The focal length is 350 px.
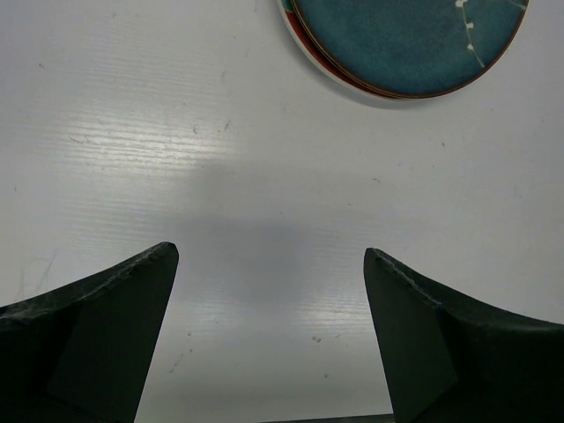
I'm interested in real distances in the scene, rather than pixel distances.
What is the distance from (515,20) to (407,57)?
0.10m

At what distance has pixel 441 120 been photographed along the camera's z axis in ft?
1.07

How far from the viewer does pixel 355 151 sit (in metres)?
0.31

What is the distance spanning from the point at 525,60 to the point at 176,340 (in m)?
0.42

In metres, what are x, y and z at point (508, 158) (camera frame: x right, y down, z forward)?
(0.230, -0.058, 0.348)

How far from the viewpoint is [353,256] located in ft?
1.06

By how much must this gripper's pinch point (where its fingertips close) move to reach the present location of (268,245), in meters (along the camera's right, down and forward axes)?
(-0.006, 0.010, 0.154)

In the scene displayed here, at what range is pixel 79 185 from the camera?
0.868ft

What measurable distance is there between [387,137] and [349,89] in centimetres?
5.5

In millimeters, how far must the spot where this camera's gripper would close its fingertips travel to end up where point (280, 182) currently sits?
156

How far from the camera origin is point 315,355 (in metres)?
0.33

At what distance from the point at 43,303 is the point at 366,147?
27.9 cm

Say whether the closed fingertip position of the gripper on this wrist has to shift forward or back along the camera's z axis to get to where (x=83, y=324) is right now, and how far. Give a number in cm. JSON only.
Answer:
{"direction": "back", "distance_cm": 6.7}

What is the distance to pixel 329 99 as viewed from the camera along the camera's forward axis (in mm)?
300

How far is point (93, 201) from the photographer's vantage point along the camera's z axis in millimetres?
268

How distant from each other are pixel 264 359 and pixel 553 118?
380 mm

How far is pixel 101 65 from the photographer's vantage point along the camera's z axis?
25.8cm

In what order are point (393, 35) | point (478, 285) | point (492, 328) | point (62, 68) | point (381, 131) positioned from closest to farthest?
point (492, 328), point (62, 68), point (393, 35), point (381, 131), point (478, 285)

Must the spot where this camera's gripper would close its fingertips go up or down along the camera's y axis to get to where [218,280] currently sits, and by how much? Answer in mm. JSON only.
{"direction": "down", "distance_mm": 40}

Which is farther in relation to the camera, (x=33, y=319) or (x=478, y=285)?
(x=478, y=285)

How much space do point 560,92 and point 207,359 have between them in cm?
43.8

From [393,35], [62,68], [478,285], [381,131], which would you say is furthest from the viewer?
[478,285]

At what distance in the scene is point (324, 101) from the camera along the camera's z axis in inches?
11.78

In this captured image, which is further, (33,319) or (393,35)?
(393,35)

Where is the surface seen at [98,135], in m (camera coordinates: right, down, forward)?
(-0.141, -0.061, 0.263)

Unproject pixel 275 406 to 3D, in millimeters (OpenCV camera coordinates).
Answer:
(-6, 181, 325)

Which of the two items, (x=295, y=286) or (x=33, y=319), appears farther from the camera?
(x=295, y=286)
